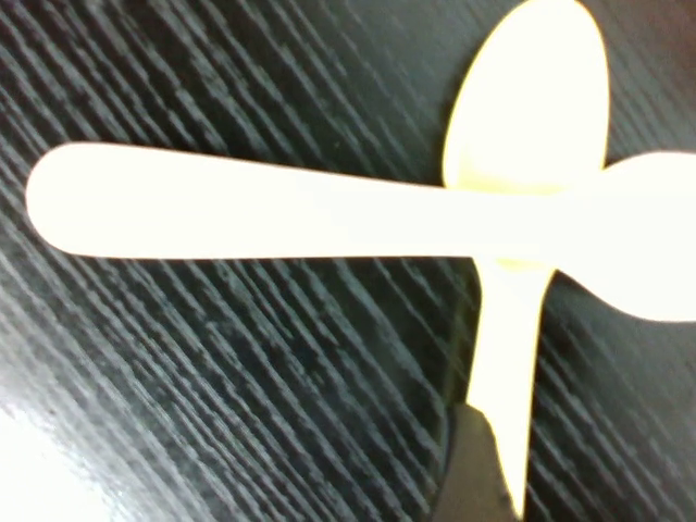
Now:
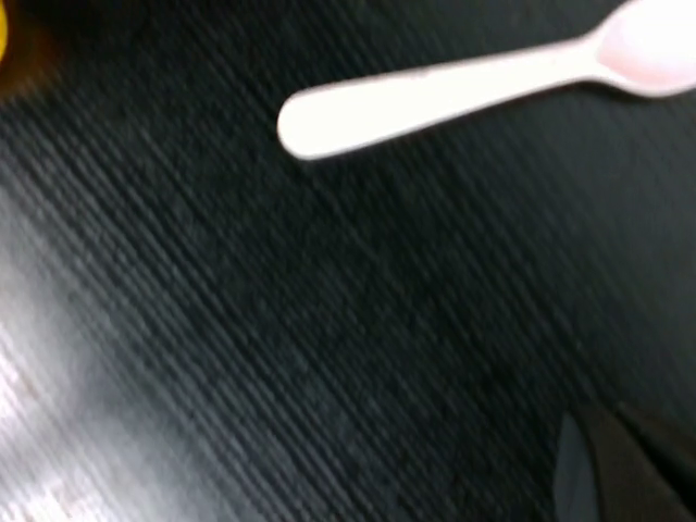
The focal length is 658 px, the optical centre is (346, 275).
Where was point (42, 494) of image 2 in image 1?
out of view
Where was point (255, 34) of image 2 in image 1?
out of view
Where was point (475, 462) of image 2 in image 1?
out of view
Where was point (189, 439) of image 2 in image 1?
out of view
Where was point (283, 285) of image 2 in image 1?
out of view
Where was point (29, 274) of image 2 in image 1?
out of view
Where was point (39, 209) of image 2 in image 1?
out of view
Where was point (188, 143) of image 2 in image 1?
out of view
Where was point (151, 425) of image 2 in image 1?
out of view
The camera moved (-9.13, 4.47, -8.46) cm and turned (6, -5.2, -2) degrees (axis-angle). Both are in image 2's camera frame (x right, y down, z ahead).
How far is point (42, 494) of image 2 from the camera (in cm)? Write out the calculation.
In image 1: out of view, so can't triangulate
Depth by eye ≈ 24.7 cm
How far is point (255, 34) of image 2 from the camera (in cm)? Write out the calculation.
In image 1: out of view, so can't triangulate
Depth by eye ≈ 23.7 cm
